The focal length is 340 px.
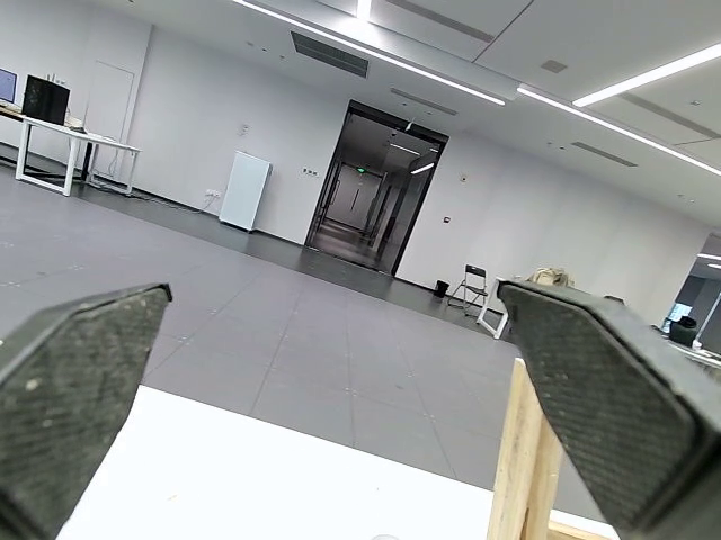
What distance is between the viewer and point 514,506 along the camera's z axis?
0.721 ft

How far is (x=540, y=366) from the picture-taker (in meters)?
0.078

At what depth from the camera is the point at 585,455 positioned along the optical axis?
0.065 meters

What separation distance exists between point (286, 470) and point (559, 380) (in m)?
0.370

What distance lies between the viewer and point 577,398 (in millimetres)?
66

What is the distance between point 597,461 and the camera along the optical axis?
0.062 m

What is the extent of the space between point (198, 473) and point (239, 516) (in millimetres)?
60

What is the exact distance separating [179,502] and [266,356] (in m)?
1.892

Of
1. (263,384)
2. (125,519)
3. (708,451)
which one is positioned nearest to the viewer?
(708,451)

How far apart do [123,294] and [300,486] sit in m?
0.353

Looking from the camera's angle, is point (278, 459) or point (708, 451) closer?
point (708, 451)

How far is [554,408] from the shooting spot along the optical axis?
73mm

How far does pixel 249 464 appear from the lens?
362 millimetres

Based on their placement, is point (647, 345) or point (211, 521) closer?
point (647, 345)

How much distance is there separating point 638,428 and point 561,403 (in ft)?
0.061

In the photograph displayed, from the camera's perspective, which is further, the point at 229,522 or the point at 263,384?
the point at 263,384

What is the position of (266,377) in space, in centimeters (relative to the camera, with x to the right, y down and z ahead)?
(-48.6, 55.1, 191.4)

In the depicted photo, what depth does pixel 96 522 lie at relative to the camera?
0.854 feet

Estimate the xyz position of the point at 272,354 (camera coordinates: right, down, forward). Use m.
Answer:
(-0.515, 0.481, 2.166)

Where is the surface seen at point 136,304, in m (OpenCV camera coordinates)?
(-0.049, 0.006, 0.079)

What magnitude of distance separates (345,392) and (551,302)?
2092 millimetres

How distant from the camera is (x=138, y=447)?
336mm

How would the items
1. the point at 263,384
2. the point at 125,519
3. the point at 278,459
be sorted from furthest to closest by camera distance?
the point at 263,384, the point at 278,459, the point at 125,519
